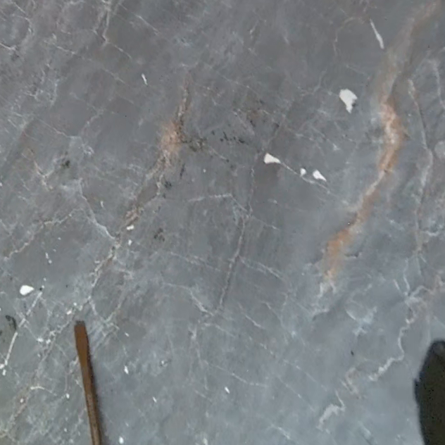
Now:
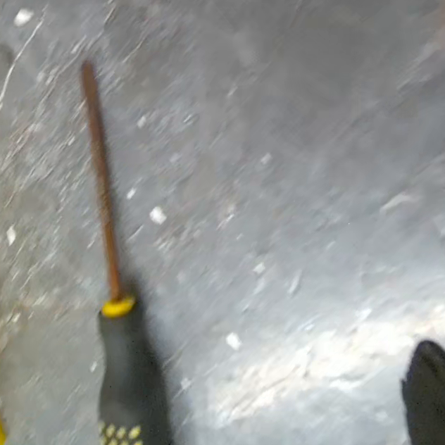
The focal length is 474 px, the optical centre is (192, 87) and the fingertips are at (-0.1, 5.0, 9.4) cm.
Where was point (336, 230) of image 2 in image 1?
out of view
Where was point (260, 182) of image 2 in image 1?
[226, 412]
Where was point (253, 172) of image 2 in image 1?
[219, 402]
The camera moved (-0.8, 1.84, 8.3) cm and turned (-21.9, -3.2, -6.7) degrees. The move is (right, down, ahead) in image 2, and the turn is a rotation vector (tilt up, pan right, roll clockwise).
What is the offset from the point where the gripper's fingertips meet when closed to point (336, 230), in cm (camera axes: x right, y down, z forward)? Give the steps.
Match in image 1: out of view, so can't triangulate
Depth by eye ≈ 17.5 cm
Right of the camera ≈ 5.3 cm
Down from the camera ≈ 4.9 cm
Offset = (right, down, depth) - fingertips = (5.3, 4.9, 17.5) - (-0.1, 5.0, 9.4) = (5.4, -0.1, 8.1) cm
Would the fingertips close on that exact spot? no
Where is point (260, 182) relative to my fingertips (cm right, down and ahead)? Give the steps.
Match in image 1: (226, 412)
Lens distortion: small, but non-square pixels can throw off triangulation
Depth by eye ≈ 18.4 cm
Right of the camera ≈ 2.7 cm
Down from the camera ≈ 3.5 cm
Offset = (right, down, depth) - fingertips = (2.7, 3.5, 18.4) - (-0.1, 5.0, 9.4) = (2.8, -1.5, 9.0) cm
Would the fingertips close on that exact spot? no
